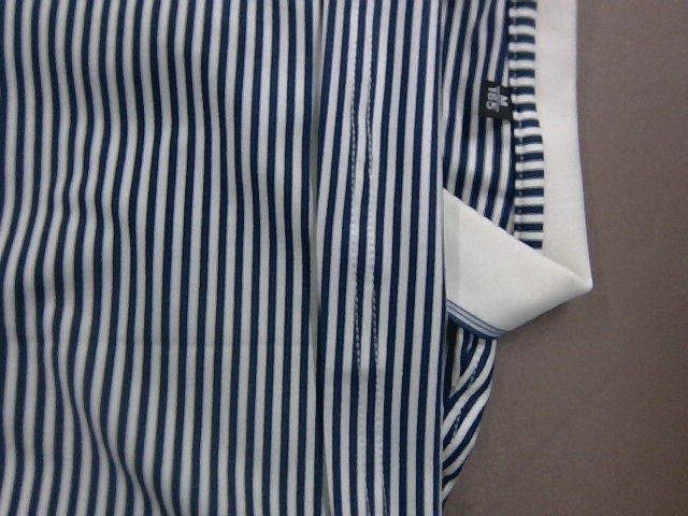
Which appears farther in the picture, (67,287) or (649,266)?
(649,266)

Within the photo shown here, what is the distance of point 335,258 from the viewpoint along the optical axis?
0.177 meters

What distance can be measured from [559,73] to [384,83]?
72 millimetres

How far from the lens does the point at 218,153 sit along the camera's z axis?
182 millimetres

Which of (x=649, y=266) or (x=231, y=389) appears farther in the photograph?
(x=649, y=266)

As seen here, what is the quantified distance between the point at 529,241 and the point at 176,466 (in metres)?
0.151

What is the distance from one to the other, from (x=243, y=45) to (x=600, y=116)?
0.146 metres

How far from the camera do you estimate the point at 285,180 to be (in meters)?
0.180

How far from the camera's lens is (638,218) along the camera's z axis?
0.672 ft

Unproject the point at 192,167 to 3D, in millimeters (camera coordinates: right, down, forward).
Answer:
(-56, -33, 182)

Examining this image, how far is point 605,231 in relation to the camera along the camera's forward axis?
0.203 m

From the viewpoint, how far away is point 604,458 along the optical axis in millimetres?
197

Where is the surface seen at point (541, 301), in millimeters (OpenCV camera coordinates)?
(72, 17, 183)

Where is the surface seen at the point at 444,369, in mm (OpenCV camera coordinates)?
(38, 43, 190)

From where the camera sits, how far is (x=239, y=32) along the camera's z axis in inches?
7.22

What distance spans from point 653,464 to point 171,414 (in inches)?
7.44

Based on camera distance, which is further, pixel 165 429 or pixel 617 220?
pixel 617 220

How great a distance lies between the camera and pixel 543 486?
0.636 ft

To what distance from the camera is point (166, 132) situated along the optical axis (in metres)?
0.181

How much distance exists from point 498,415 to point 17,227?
190mm

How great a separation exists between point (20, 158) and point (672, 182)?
9.98 inches
